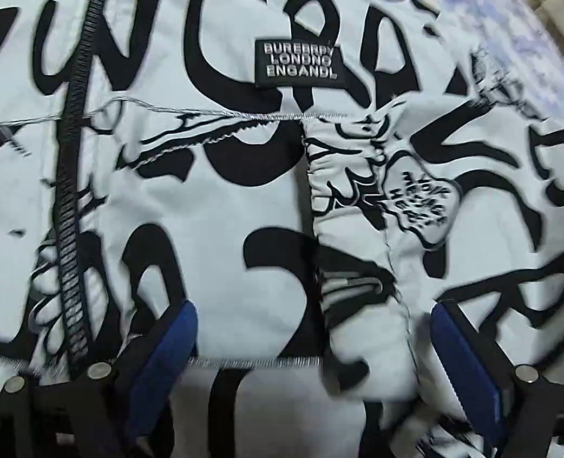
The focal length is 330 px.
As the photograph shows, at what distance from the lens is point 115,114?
4.40 inches

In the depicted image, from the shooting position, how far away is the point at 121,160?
10.7 centimetres

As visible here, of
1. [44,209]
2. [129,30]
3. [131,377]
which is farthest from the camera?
[129,30]

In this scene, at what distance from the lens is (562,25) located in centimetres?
54.2

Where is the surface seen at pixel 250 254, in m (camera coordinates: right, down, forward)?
(-0.010, 0.008, 0.108)

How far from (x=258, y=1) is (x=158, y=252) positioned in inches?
5.24

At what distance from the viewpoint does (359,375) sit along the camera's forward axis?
0.094 metres

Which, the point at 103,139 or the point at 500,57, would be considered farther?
the point at 500,57

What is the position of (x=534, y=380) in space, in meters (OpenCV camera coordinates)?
(0.059, 0.037, 0.056)

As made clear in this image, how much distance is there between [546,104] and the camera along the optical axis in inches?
8.72

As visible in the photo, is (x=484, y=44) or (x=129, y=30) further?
(x=484, y=44)

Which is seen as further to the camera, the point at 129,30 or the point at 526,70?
the point at 526,70

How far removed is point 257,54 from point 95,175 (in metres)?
0.083

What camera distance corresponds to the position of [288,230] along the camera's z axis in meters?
0.113

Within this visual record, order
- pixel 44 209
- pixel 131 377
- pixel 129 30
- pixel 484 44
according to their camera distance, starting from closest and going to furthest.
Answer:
pixel 131 377 → pixel 44 209 → pixel 129 30 → pixel 484 44

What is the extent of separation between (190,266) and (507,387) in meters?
0.095

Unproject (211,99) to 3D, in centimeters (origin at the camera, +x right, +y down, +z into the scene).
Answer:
(-2.9, -5.1, 12.3)

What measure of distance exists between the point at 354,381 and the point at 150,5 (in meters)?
0.183

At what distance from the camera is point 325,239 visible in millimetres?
104

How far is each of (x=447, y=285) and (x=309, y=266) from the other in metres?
0.054

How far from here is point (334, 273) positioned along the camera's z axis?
10.1cm

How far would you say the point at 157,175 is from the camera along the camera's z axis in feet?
0.354

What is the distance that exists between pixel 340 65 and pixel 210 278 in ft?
0.359
